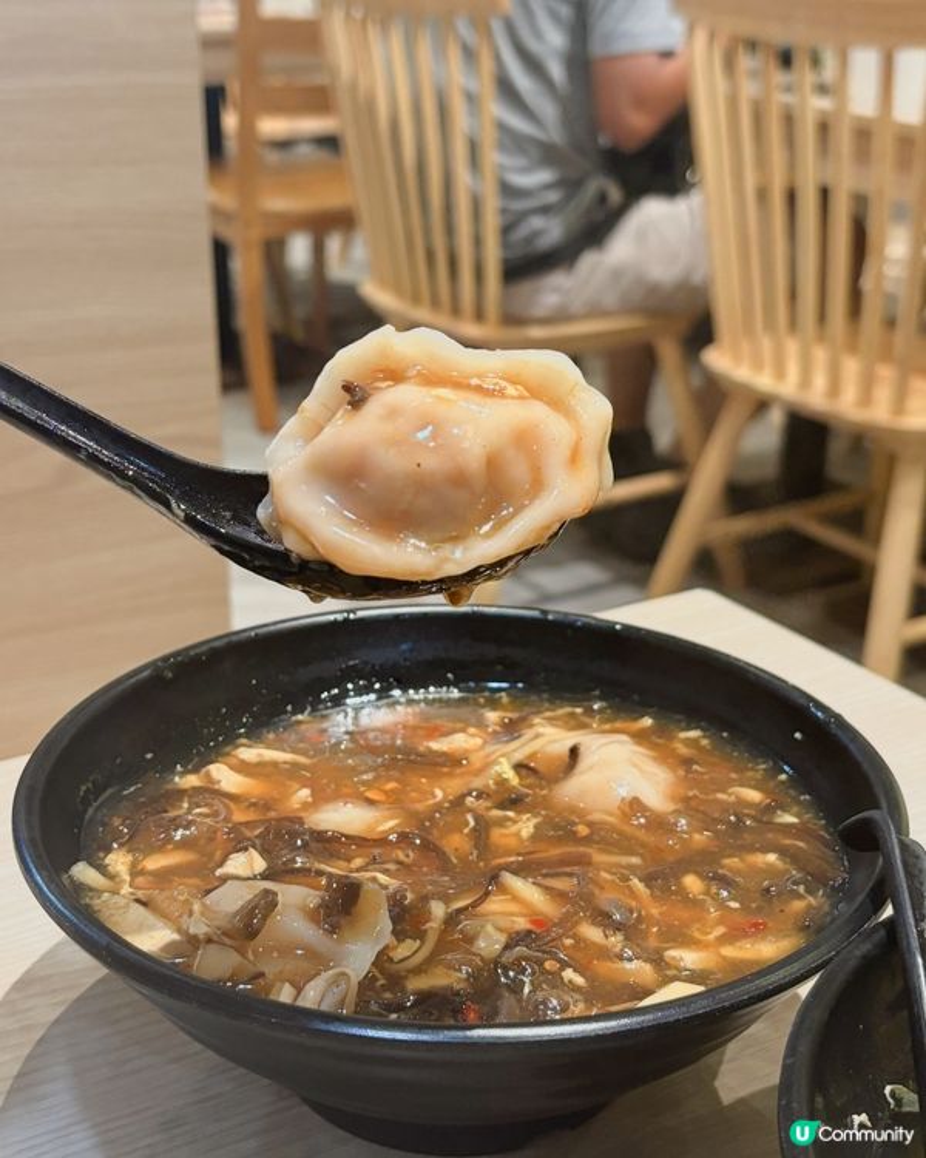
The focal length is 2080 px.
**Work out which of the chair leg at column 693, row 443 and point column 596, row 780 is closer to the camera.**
point column 596, row 780

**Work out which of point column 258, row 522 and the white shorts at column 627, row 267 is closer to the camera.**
point column 258, row 522

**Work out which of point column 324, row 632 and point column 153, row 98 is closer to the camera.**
point column 324, row 632

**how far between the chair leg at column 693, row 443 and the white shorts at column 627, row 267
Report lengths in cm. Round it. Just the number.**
31

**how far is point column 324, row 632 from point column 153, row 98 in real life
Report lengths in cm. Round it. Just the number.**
55

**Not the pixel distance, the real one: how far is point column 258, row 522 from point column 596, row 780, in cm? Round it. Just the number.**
30

